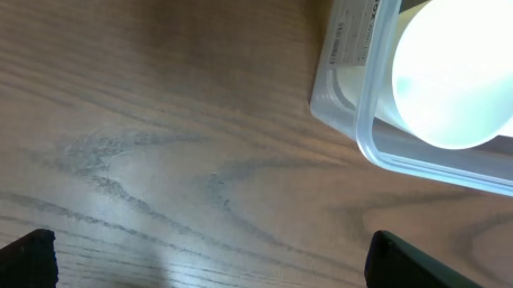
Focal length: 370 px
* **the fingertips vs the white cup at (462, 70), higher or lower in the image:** lower
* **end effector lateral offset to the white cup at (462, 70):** right by 13.0cm
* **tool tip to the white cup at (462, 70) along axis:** 10.7cm
